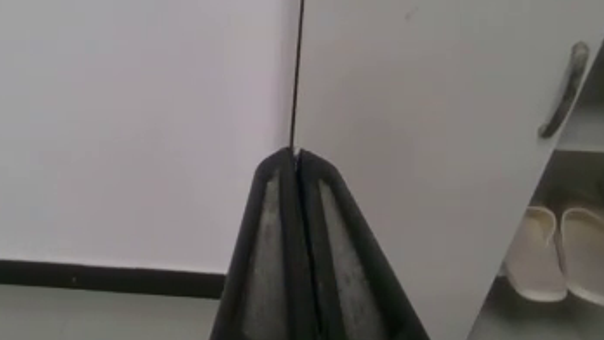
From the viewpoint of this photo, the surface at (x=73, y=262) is 1.03 meters away.
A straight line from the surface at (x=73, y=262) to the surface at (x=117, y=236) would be 0.12 meters long.
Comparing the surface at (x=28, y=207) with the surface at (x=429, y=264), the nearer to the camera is the surface at (x=429, y=264).
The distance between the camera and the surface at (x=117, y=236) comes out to 0.99 meters.
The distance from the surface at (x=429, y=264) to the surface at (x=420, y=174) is 0.13 meters.
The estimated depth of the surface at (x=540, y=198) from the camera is 0.84 meters.
